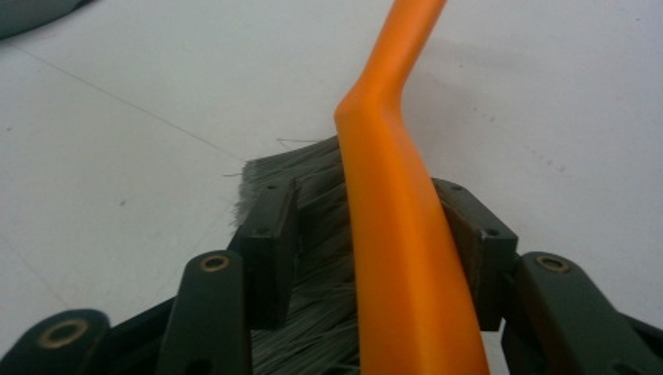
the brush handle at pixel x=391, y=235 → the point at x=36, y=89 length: 0.27 m
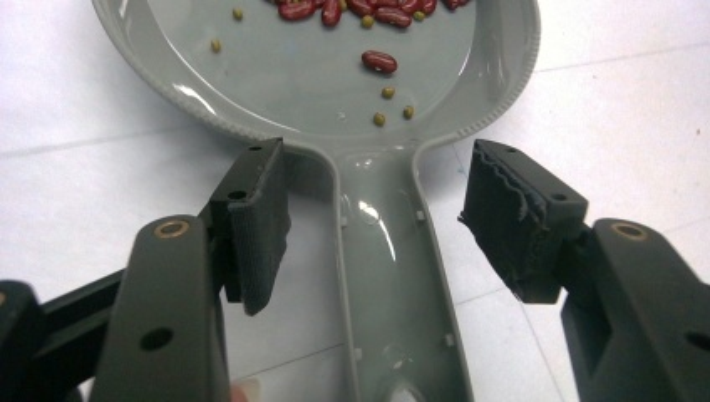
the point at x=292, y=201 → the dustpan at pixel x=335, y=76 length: 0.06 m
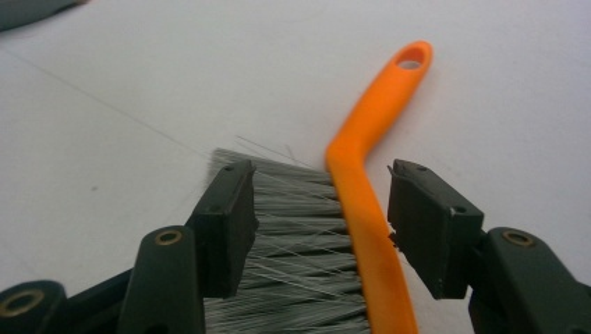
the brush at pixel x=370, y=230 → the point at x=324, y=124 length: 0.08 m
